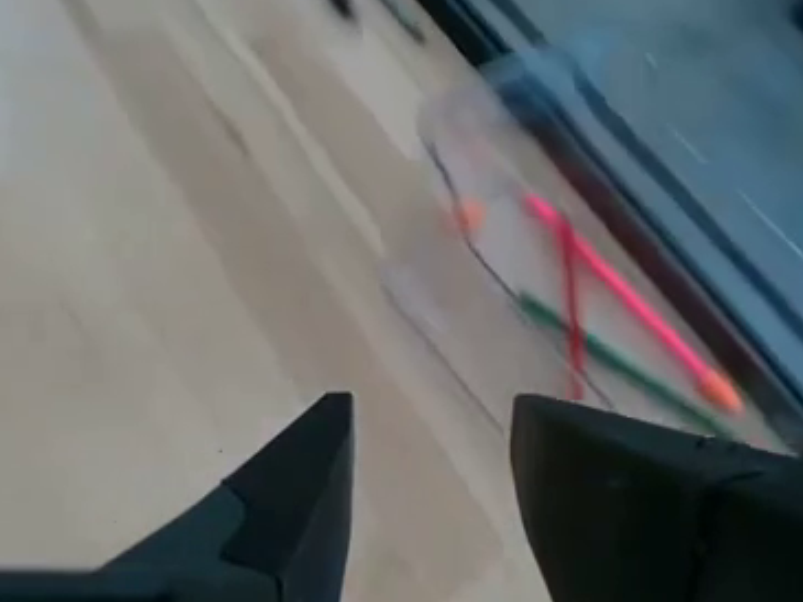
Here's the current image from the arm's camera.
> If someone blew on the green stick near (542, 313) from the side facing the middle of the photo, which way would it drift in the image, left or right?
right
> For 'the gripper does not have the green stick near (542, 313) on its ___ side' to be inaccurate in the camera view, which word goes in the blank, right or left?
right
